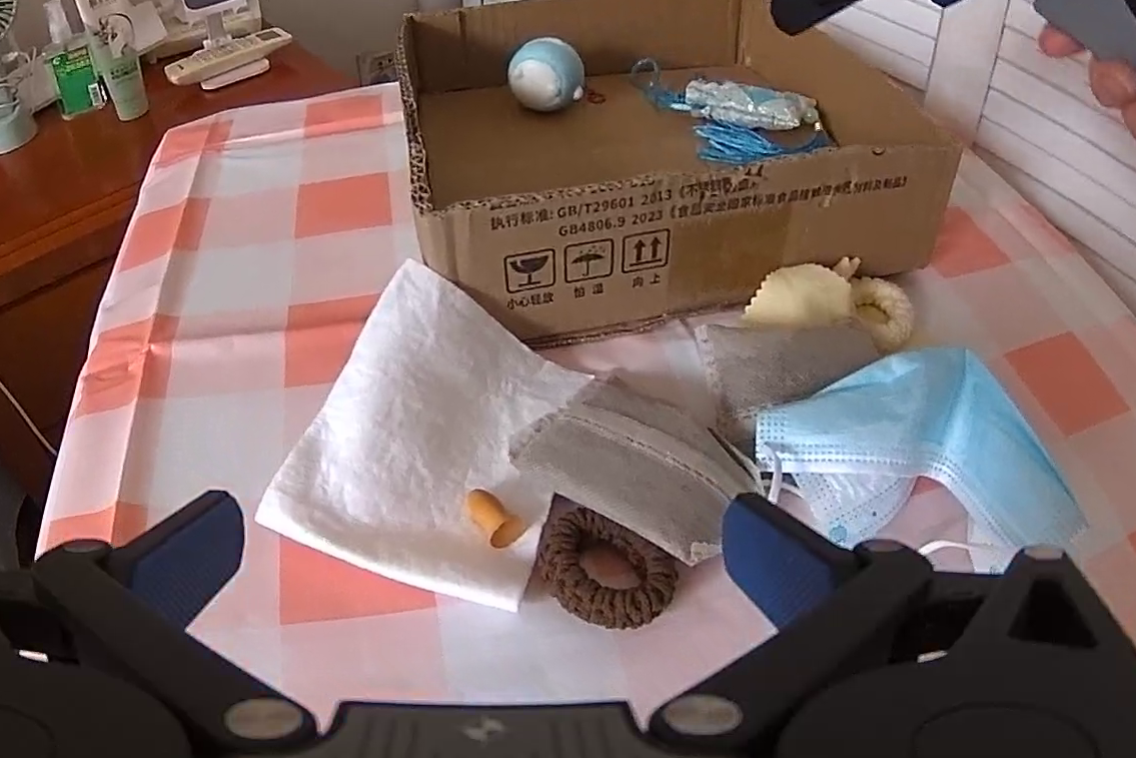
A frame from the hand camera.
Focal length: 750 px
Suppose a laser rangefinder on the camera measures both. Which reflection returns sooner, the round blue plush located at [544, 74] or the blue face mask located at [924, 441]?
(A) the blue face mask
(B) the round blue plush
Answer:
(A) the blue face mask
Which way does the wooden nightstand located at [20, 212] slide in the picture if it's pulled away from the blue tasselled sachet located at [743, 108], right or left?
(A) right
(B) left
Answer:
(B) left
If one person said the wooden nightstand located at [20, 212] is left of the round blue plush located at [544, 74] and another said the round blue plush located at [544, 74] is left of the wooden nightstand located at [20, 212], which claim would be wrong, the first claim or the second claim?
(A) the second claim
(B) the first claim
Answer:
(A) the second claim
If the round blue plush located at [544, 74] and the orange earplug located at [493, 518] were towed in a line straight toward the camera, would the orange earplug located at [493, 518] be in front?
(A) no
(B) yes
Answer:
(B) yes
